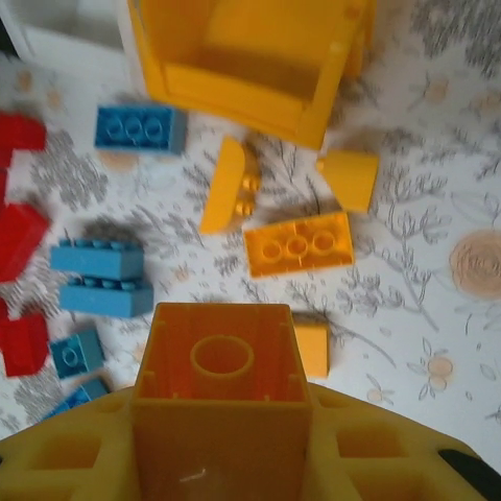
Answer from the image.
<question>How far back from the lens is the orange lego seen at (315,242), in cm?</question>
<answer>about 24.5 centimeters</answer>
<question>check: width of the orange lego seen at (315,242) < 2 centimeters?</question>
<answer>no</answer>
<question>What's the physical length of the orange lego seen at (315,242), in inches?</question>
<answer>about 2.5 inches</answer>
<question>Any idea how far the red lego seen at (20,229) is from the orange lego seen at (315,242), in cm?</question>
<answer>about 23.3 centimeters</answer>
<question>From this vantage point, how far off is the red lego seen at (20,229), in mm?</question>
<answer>about 328 millimeters</answer>
